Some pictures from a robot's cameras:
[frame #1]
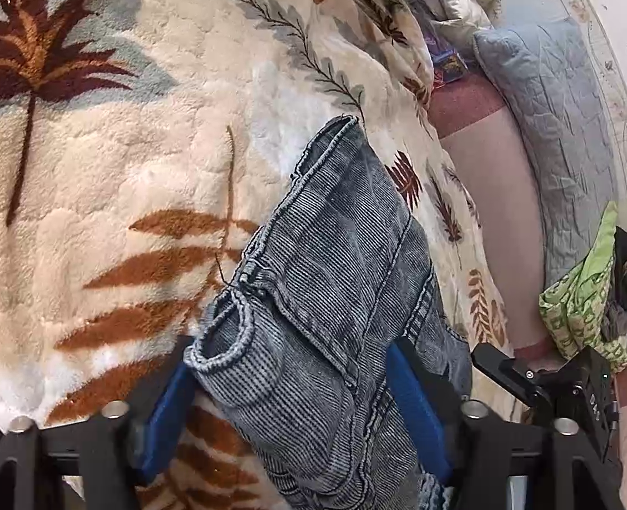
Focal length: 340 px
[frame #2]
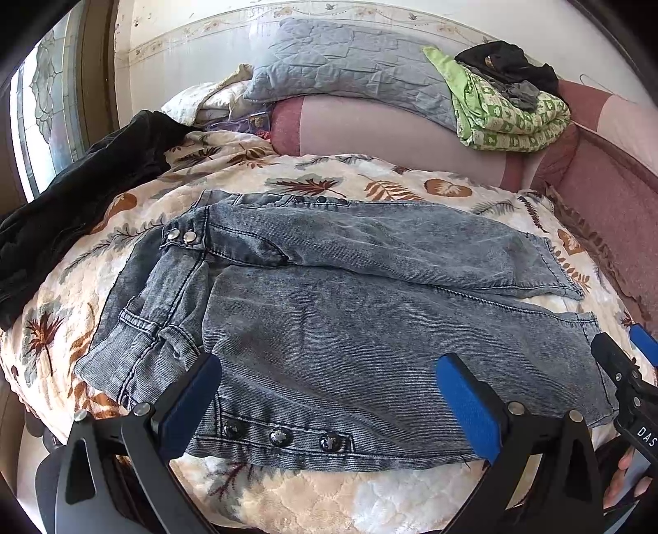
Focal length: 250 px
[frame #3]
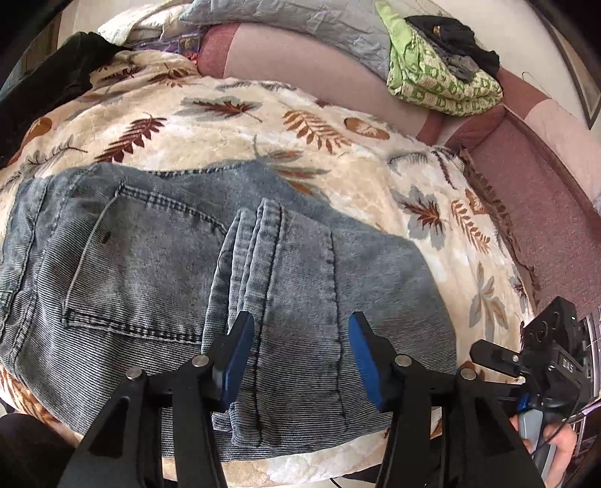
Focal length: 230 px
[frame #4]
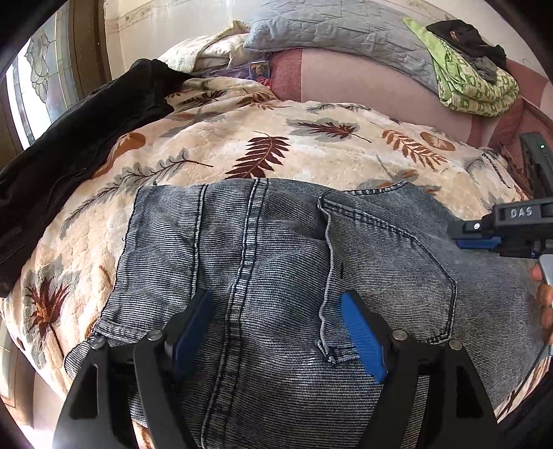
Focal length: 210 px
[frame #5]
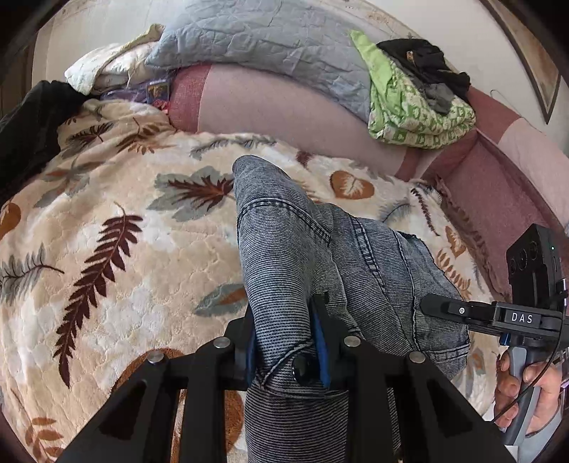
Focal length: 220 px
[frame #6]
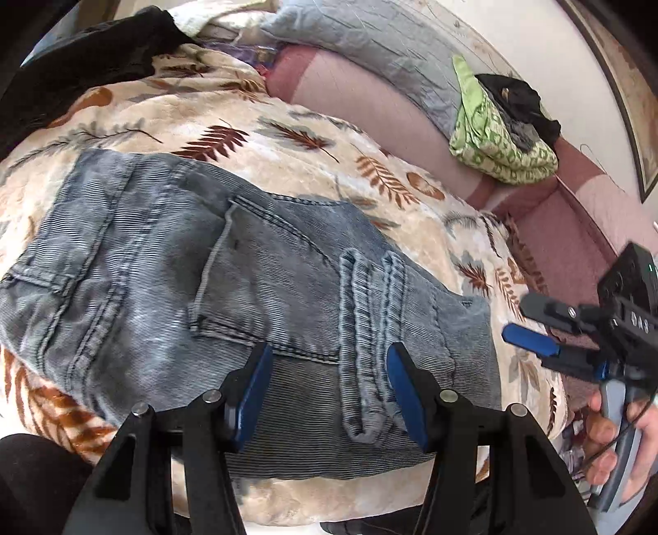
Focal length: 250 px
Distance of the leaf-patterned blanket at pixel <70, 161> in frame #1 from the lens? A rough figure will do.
0.09 m
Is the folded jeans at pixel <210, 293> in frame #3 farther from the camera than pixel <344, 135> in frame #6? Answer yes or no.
no
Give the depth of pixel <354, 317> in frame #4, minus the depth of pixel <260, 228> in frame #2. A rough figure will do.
-0.16 m
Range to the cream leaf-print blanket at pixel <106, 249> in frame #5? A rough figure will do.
0.20 m
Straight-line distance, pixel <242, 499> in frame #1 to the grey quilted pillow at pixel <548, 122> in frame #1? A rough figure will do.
0.78 m
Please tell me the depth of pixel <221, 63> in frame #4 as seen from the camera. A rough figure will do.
0.47 m
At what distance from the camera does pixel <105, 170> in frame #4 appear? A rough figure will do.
0.25 m
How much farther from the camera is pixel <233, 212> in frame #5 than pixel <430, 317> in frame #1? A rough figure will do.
0.11 m
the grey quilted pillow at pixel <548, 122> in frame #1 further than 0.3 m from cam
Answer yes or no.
yes
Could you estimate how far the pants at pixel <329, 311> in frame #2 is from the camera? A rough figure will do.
0.22 m
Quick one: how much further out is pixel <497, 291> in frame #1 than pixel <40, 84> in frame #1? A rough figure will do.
0.66 m
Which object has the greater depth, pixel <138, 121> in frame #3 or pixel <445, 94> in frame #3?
pixel <445, 94> in frame #3
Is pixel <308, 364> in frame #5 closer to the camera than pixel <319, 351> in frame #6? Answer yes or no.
yes
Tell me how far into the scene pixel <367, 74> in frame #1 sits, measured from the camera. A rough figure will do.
0.29 m
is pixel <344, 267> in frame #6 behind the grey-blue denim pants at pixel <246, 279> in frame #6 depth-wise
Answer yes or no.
yes
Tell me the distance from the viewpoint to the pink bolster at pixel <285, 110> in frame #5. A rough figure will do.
0.47 m
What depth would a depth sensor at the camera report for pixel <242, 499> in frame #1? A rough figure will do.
0.12 m
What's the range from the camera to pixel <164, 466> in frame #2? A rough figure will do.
0.04 m
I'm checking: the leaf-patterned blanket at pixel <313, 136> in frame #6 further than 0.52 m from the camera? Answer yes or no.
no
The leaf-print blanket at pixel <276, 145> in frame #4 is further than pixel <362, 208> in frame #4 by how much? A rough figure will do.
0.13 m
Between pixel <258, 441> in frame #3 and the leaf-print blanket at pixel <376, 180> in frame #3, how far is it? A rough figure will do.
0.33 m
